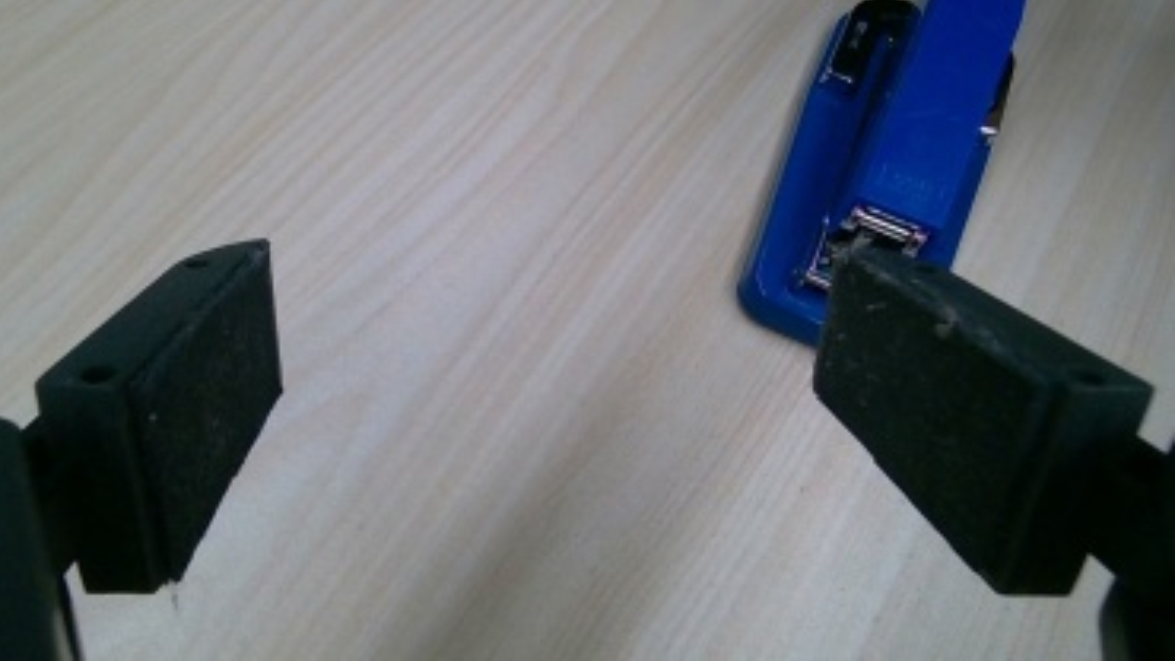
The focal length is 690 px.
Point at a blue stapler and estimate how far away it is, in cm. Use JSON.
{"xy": [906, 100], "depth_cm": 18.1}
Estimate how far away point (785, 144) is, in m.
0.225
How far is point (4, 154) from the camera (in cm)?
22.2
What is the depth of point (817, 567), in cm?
16.5
